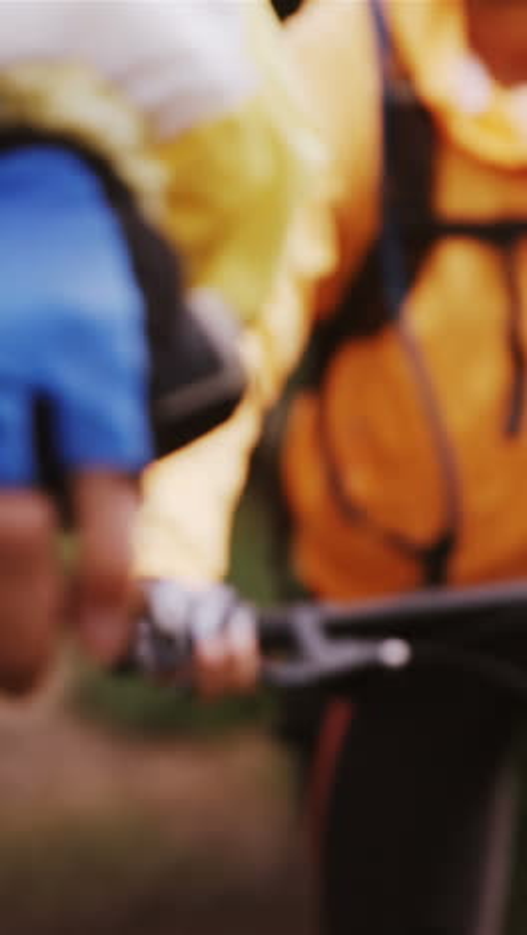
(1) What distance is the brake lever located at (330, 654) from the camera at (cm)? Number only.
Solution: 197.7
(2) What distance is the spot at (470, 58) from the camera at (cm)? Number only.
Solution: 212.6
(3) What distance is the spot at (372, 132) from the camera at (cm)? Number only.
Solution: 202.7
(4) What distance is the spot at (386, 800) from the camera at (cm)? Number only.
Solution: 237.7
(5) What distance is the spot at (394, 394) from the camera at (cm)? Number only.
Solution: 214.9
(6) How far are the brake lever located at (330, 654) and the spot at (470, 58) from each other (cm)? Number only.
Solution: 48.0
